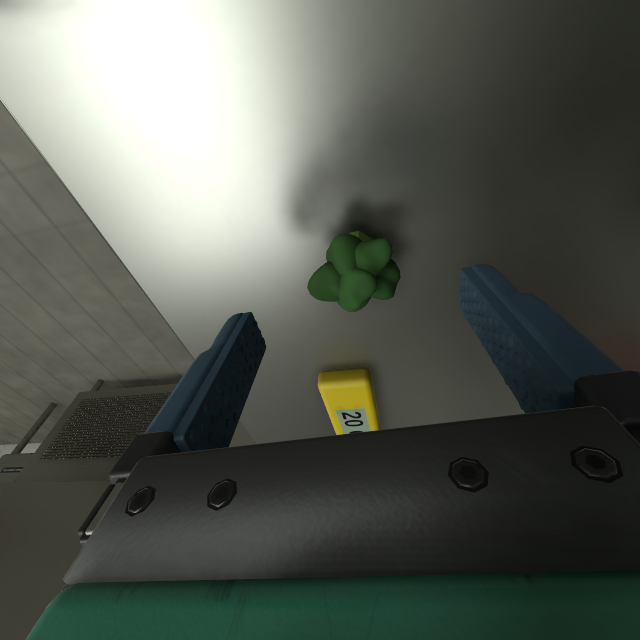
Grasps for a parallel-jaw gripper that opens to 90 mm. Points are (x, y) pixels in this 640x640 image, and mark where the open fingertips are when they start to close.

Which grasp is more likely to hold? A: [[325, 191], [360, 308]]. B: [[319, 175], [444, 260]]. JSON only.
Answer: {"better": "A", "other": "slips"}

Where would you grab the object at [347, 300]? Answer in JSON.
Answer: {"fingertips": [[288, 260], [421, 252]]}

